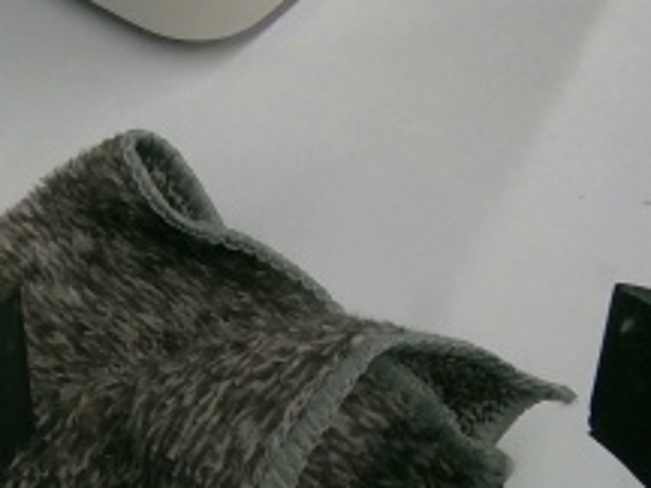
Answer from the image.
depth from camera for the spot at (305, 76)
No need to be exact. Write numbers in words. twenty-two centimetres
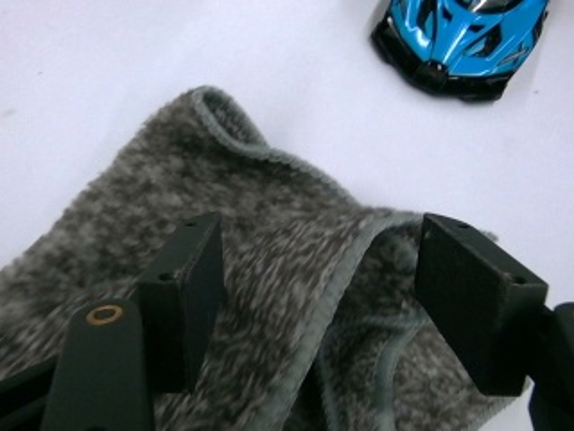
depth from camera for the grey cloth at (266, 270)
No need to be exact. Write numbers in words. eleven centimetres
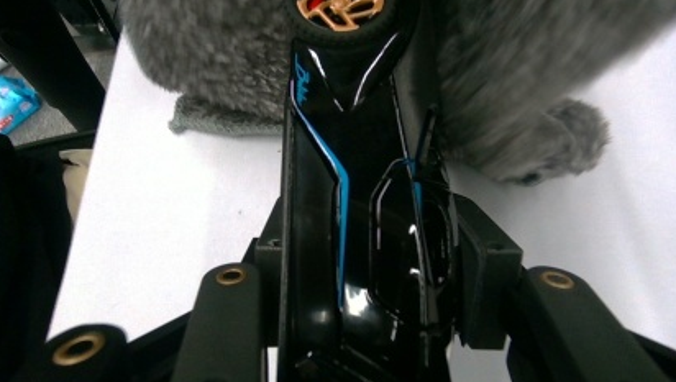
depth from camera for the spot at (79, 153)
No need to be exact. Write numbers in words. twenty-seven centimetres
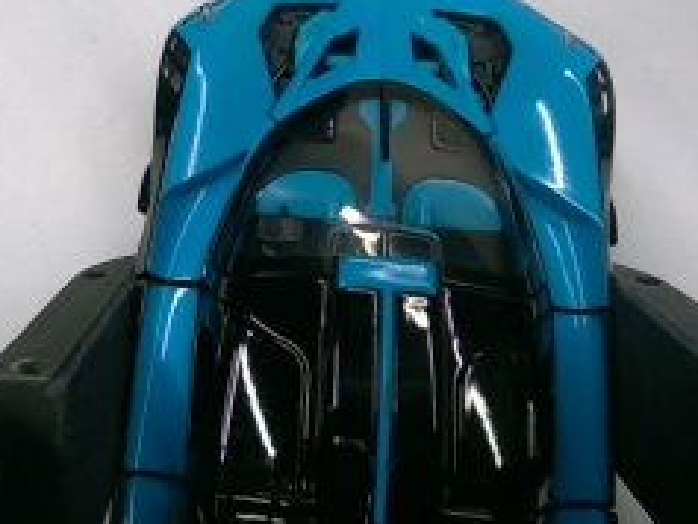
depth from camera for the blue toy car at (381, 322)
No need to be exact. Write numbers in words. seven centimetres
